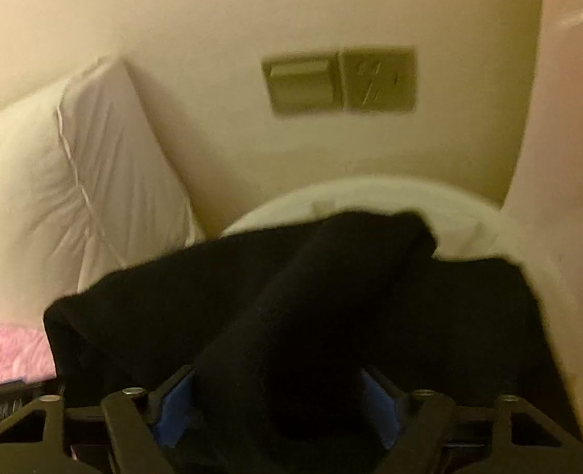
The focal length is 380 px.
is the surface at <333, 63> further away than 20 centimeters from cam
yes
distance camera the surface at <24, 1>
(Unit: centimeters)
29.5 centimeters
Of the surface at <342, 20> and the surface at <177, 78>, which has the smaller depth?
the surface at <342, 20>
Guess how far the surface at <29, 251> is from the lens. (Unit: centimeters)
37.6 centimeters
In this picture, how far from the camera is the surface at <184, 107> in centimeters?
41.5 centimeters
